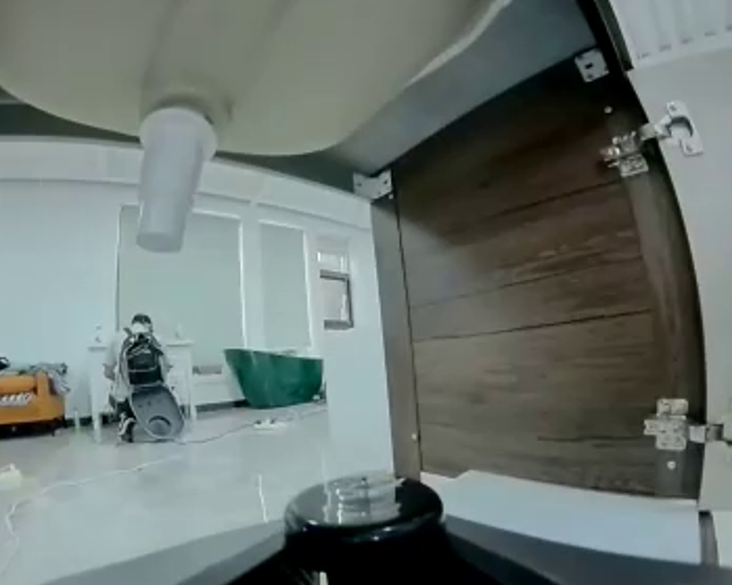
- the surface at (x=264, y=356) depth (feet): 10.9
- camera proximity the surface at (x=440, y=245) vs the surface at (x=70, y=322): surface at (x=440, y=245)
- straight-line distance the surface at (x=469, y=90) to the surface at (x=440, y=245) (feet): 0.8
